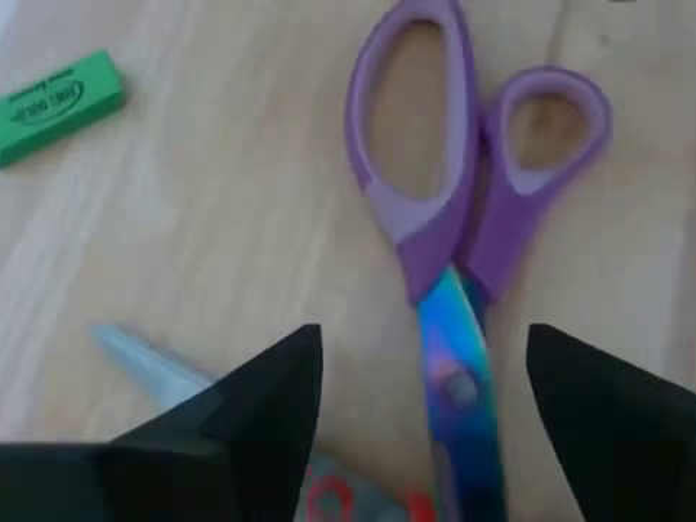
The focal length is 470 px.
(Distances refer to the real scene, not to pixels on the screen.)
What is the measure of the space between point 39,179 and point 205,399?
12.4 centimetres

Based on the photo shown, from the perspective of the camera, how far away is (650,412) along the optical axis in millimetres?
62

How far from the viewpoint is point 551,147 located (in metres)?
0.133

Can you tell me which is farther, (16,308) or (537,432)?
(16,308)

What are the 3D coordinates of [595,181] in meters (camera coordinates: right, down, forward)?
(0.070, -0.023, 0.128)

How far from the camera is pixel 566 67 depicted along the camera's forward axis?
0.459ft

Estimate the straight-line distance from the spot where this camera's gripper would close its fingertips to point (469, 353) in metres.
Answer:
0.010

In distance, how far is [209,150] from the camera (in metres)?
0.151

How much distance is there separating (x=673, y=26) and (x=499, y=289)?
0.105 metres

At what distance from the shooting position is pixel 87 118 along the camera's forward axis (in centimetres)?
15.8

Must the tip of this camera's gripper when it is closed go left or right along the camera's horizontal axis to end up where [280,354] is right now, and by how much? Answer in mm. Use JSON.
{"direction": "left", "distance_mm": 31}

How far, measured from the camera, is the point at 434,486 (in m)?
0.111

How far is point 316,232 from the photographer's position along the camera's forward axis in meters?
0.137

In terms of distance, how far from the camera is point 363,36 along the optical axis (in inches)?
6.09

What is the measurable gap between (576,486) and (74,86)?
0.179m

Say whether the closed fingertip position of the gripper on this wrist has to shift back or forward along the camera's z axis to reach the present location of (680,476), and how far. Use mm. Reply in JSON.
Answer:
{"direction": "back", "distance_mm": 52}

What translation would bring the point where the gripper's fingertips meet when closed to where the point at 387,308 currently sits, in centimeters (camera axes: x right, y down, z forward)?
(-0.8, -0.7, 1.9)

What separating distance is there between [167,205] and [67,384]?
0.058 m

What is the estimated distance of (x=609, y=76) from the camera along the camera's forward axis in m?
0.137

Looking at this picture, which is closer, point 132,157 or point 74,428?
point 74,428

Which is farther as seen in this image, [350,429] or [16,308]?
[16,308]

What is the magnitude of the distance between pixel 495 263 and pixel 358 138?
55mm

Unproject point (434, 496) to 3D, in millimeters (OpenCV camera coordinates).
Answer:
(21, 56, 109)

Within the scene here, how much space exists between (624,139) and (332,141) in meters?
0.086

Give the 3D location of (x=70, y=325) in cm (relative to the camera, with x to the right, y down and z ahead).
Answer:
(-8.0, 1.9, 14.1)
